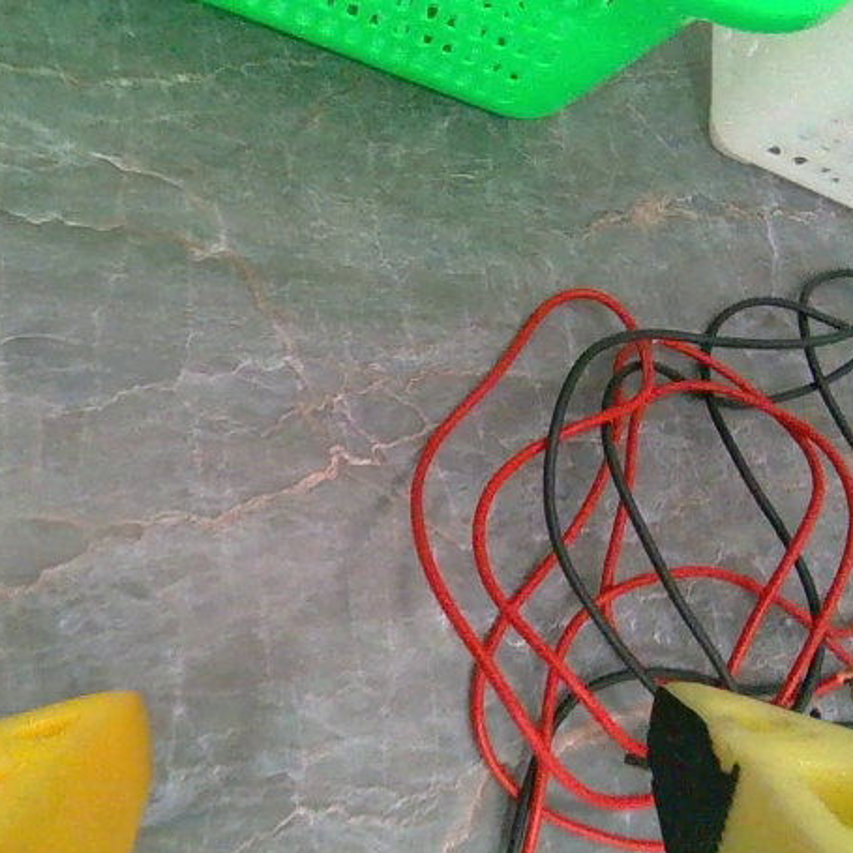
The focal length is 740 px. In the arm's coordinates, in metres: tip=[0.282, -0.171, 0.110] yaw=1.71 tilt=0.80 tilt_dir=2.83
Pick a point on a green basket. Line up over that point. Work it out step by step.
Green basket: at (514, 57)
Going straight down, the gripper lands at: (239, 684)
Error right in the image ≈ 0.062 m
Error up in the image ≈ 0.167 m
Image right, in the arm's axes = (cos(yaw), sin(yaw)) = (cos(1.71), sin(1.71)) = (-0.139, 0.990)
Image up, in the arm's axes = (-sin(yaw), cos(yaw)) = (-0.990, -0.139)
Move = error right × image right + error up × image up = 0.062 × (-0.139, 0.990) + 0.167 × (-0.990, -0.139) = (-0.174, 0.038) m
Target = tip + move = (0.282, -0.171) + (-0.174, 0.038) = (0.108, -0.133) m
Length of the move = √((-0.174)² + 0.038²) = 0.178 m
Lined up before the move (within 0.02 m)? 0.178 ≥ 0.02, so no
